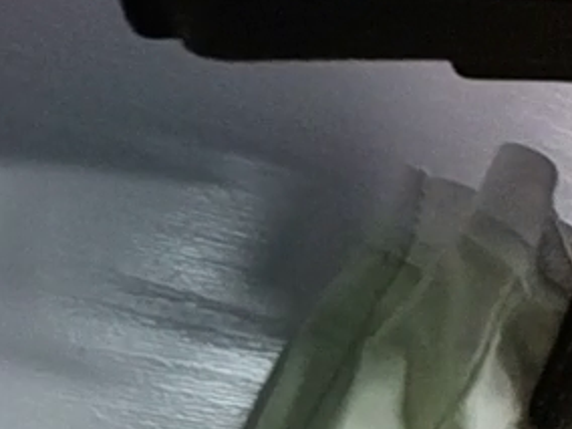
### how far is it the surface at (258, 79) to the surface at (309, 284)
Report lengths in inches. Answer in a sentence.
I get 1.5 in.

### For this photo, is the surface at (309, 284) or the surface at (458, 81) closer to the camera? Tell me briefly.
Looks like the surface at (309, 284).

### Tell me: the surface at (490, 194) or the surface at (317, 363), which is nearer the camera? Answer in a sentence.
The surface at (317, 363) sits closer.

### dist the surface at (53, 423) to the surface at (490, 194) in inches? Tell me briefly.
approx 3.7 in

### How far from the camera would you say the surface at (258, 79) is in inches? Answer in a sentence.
I'd say 4.7 in.

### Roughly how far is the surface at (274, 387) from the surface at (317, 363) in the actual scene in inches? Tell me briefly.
About 0.3 in apart.

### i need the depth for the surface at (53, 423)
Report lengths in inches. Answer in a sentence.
The camera is 3.8 in from the surface at (53, 423).

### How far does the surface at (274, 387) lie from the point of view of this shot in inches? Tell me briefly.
About 4.4 in from the camera.

